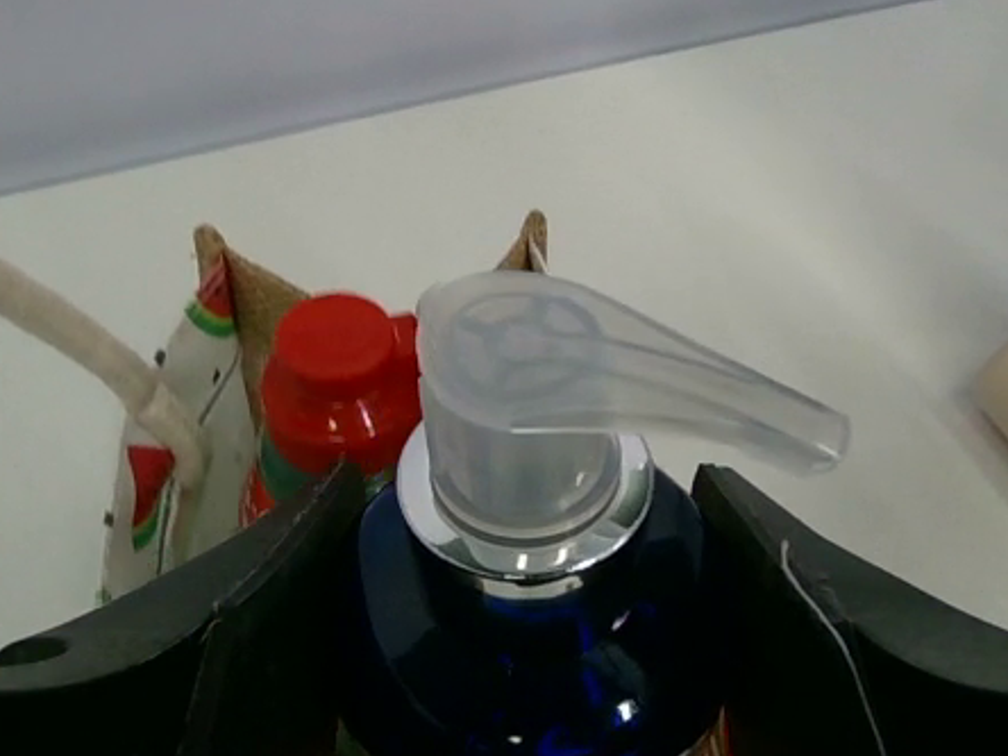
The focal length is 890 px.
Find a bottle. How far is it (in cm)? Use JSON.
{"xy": [530, 632], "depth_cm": 10.1}
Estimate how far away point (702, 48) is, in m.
0.629
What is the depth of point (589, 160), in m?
0.529
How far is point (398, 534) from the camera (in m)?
0.111
